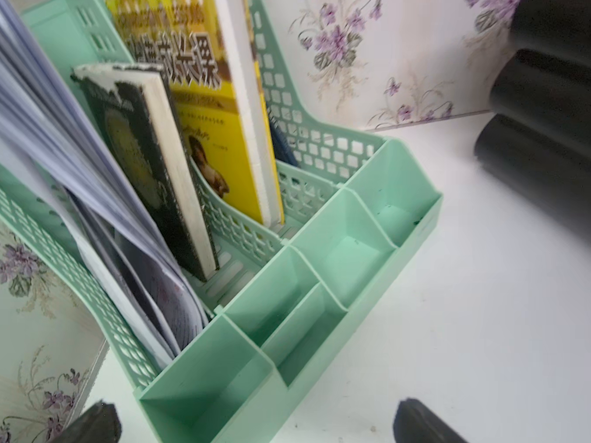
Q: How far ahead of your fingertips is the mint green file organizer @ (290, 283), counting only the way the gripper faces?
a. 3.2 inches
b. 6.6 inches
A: b
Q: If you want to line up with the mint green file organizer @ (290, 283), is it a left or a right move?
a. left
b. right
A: b
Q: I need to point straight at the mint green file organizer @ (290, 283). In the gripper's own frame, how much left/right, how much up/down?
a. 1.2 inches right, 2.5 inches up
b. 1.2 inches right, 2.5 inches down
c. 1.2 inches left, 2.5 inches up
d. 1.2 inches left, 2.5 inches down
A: b
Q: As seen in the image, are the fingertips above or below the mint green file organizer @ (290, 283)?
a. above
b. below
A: b
